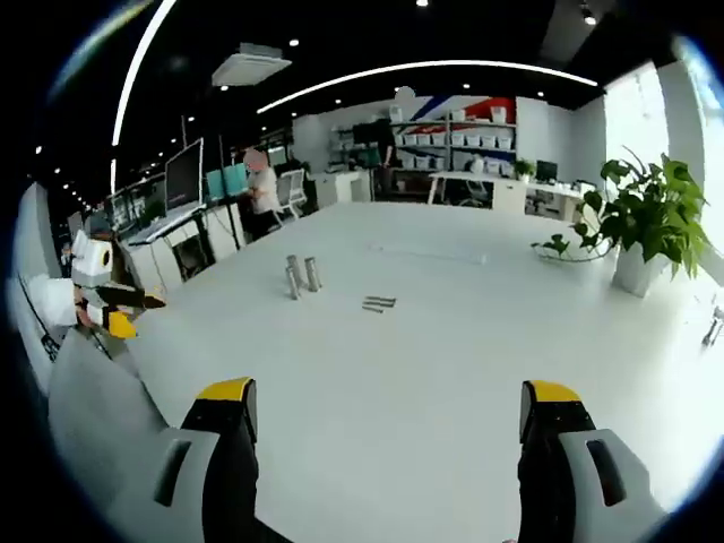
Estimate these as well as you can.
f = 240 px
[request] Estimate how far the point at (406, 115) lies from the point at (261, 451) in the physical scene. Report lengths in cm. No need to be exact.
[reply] 482 cm
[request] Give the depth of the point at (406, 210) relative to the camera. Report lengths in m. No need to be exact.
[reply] 0.87 m
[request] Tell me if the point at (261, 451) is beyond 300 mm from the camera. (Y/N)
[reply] N
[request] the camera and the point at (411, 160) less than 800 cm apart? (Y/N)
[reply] Y
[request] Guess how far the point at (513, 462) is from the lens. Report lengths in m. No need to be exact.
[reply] 0.14 m
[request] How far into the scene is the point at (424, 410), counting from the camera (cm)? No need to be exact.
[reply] 21 cm
